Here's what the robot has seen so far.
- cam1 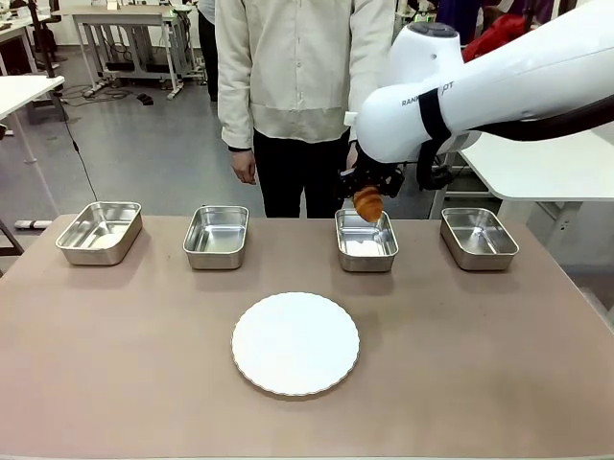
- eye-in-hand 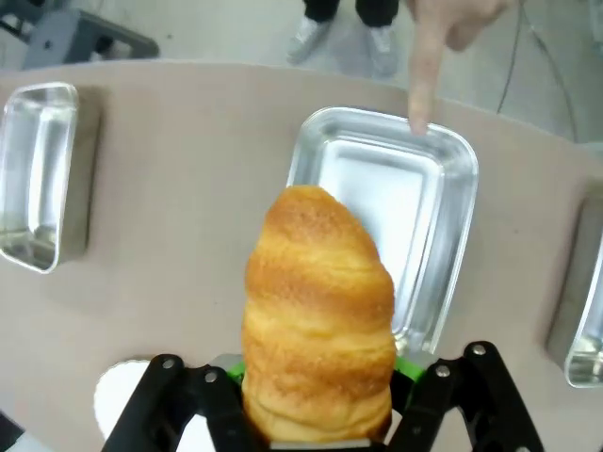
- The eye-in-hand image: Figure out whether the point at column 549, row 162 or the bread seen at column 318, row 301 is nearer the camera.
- the bread seen at column 318, row 301
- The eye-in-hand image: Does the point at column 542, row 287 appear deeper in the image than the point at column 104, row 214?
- no
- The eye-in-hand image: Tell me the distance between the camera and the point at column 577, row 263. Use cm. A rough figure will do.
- 24 centimetres
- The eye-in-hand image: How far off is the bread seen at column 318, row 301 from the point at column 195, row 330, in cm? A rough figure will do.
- 25 centimetres
